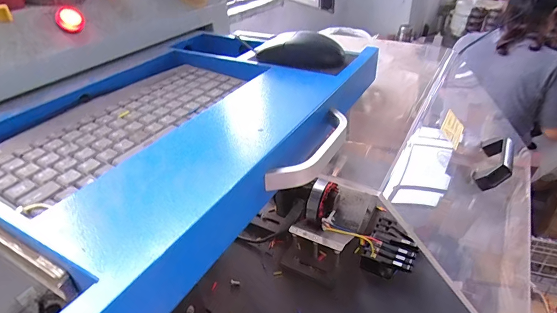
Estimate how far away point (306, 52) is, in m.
0.44
